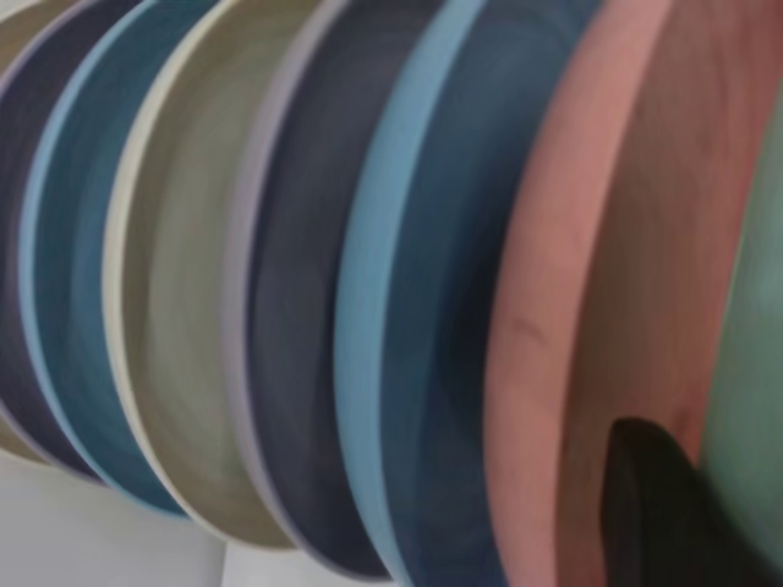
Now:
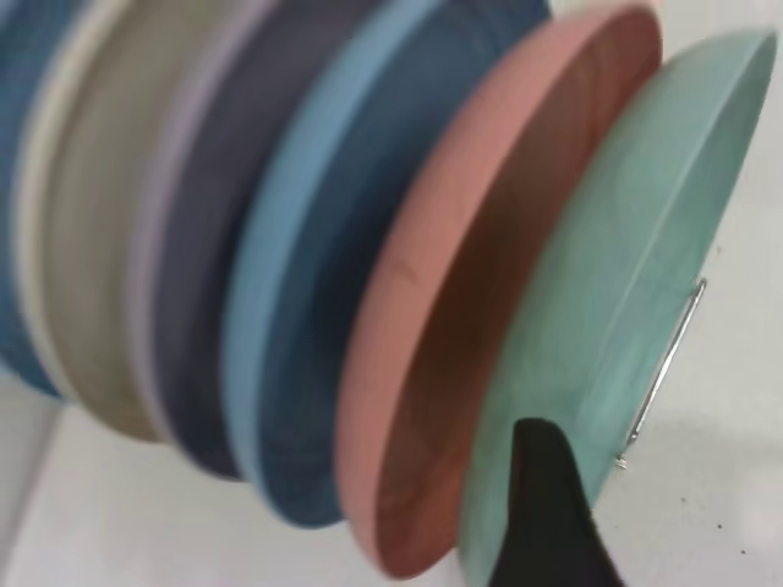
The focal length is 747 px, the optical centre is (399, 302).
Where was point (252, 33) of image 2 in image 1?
[284, 90]
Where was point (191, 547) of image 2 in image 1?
out of view
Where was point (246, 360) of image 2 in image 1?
[368, 463]
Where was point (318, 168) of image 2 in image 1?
[388, 224]
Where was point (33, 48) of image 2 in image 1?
[85, 173]
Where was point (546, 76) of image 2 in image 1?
[640, 27]
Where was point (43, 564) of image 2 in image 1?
out of view
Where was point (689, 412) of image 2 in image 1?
out of view
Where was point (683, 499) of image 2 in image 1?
out of view
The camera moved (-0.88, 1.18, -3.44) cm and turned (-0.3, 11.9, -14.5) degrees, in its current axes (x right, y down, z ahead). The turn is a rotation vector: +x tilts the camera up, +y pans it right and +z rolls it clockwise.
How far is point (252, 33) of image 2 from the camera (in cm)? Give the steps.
Match in image 1: (284, 90)
Lens distortion: small
With the camera's turn undone = (284, 90) rotated by (0.3, -11.9, 14.5) degrees = (181, 32)
Shift in x = 181 - 252 = -71 px
Pixels from centre = 181 - 399 = -218 px
Depth = (focal length * move right - pixels from centre * move ahead) / shift = (747 * (-0.88) - (-218) * (-3.44)) / (-71) = (-657.36 - 749.92) / (-71) = -1407.28 / (-71) = 19.8 cm
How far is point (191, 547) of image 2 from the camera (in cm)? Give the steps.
Match in image 1: out of view, so can't triangulate
Estimated depth: about 39.8 cm
